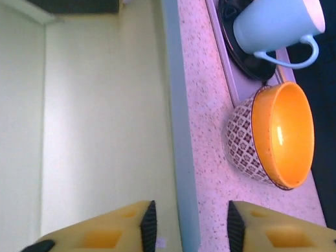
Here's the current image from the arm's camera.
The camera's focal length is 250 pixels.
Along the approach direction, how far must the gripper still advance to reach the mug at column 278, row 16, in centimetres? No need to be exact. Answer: 27 cm.
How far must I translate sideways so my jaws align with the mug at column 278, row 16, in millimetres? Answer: Just about 110 mm right.
